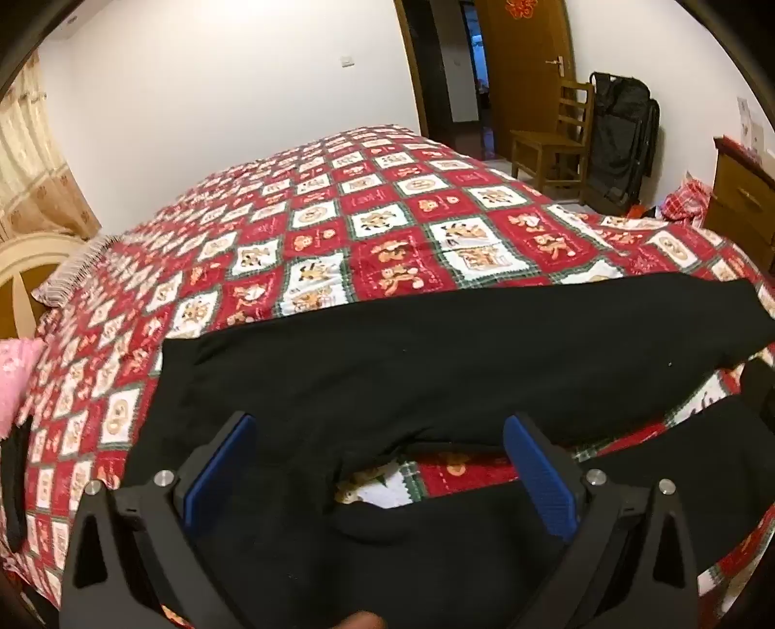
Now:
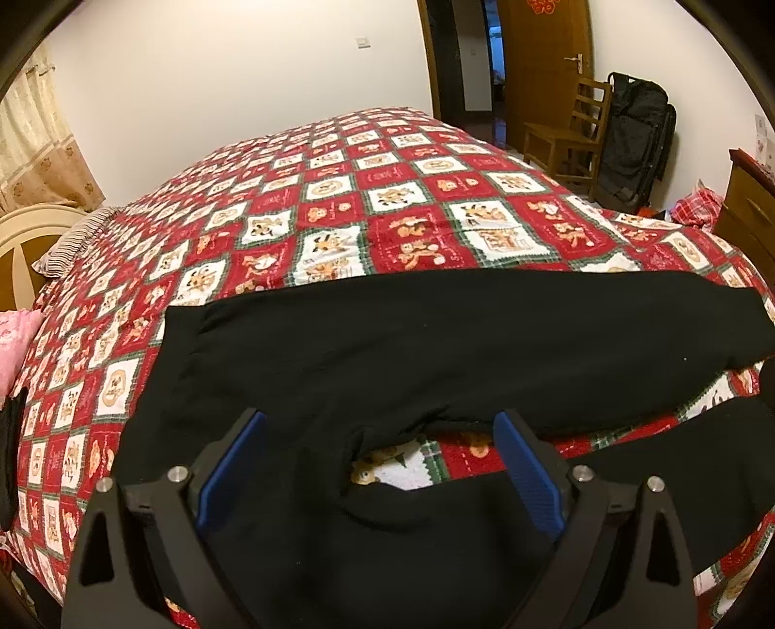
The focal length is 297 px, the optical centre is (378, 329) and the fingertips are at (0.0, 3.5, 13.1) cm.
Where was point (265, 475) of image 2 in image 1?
[259, 494]
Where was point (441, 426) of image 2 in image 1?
[419, 446]
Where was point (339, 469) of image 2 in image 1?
[326, 488]
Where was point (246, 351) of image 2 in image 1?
[239, 380]
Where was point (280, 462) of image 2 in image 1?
[272, 483]
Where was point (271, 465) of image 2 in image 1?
[264, 485]
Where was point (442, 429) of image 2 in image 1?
[421, 450]
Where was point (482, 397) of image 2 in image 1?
[464, 416]
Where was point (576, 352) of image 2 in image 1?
[555, 367]
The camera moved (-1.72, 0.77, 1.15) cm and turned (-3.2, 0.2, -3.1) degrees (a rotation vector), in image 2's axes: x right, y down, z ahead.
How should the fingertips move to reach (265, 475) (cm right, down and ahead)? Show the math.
Match in image 1: (259, 494)
Lens distortion: too large to triangulate
Depth by eye ≈ 16.1 cm
Right of the camera ≈ -7.1 cm
Down from the camera ≈ 9.2 cm
Offset = (right, down, depth) - fingertips = (-7.1, 9.2, 16.1) - (0.0, 3.5, 13.1) = (-7.1, 5.7, 3.0) cm
Between the fingers? no
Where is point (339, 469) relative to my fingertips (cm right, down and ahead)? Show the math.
Match in image 1: (326, 488)
Lens distortion: too large to triangulate
Depth by eye ≈ 15.8 cm
Right of the camera ≈ -2.3 cm
Down from the camera ≈ 8.1 cm
Offset = (right, down, depth) - fingertips = (-2.3, 8.1, 15.8) - (0.0, 3.5, 13.1) = (-2.3, 4.6, 2.7) cm
Between the fingers? no
